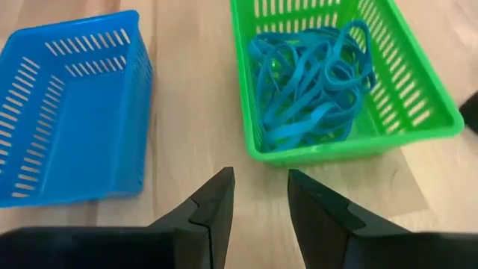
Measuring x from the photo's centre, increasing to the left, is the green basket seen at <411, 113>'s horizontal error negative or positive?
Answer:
negative
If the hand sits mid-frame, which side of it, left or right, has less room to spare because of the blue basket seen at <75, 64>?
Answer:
left
